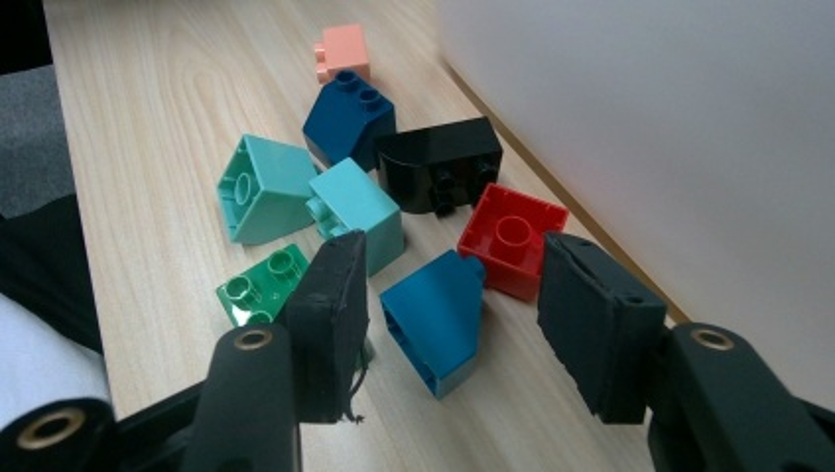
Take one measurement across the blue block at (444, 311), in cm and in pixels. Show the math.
Actual size: about 3.0 cm
Opposite edges: (416, 272), (474, 354)
Size in pixels = sqrt((474 - 416)^2 + (354 - 272)^2) = 100 px
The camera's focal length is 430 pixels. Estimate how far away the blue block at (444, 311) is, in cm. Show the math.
Depth = focal length * actual size / size in pixels = 430 * 3.0 / 100 = 12.9 cm
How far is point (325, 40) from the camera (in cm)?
20.0
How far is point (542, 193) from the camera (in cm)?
18.6
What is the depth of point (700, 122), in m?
0.105
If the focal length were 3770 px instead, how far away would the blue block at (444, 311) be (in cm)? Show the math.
Depth = focal length * actual size / size in pixels = 3770 * 3.0 / 100 = 113.1 cm
